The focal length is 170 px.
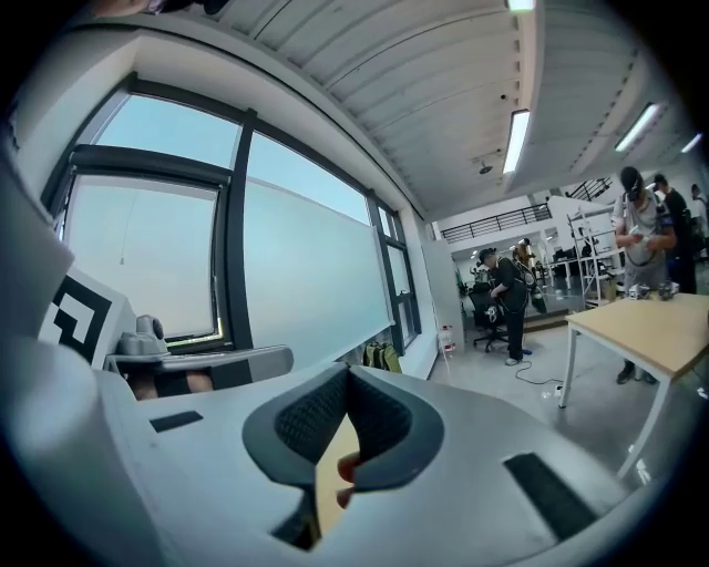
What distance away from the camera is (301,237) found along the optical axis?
114.3cm

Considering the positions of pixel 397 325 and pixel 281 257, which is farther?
pixel 397 325

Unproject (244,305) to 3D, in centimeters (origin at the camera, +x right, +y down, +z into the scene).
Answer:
(-45.4, 9.0, 64.1)

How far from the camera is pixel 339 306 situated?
51.91 inches

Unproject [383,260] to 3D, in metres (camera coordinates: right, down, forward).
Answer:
(0.403, -0.283, 2.009)

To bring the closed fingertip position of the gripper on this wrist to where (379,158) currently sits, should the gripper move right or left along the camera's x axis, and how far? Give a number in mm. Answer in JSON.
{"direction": "right", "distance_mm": 342}

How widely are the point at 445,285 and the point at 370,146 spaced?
2158 mm

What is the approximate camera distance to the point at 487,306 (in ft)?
7.590

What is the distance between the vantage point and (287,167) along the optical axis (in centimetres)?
116.4

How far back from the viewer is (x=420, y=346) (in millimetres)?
2066

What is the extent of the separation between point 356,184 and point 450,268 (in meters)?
1.843

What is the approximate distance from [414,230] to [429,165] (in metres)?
1.062

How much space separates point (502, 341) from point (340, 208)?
3078 millimetres

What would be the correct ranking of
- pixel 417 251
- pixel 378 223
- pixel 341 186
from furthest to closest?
pixel 417 251, pixel 378 223, pixel 341 186

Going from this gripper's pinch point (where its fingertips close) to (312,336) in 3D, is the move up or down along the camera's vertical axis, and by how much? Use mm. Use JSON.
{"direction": "down", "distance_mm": 291}

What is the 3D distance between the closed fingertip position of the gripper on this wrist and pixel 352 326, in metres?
1.331

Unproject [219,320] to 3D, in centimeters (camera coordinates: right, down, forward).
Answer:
(-54.9, 15.4, 58.8)

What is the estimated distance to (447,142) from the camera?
1.557 metres

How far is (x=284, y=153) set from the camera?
3.770 ft

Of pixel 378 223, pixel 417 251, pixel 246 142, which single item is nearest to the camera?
pixel 246 142

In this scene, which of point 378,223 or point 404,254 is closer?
point 378,223

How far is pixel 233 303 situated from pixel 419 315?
103.06 inches

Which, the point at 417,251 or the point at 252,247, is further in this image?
the point at 417,251

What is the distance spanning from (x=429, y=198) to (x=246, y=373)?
148.31 inches

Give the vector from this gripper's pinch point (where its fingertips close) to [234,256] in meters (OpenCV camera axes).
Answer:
(-0.500, -0.173, 0.532)

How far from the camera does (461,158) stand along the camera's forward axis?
1.836m

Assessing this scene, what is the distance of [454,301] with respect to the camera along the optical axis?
7.555ft
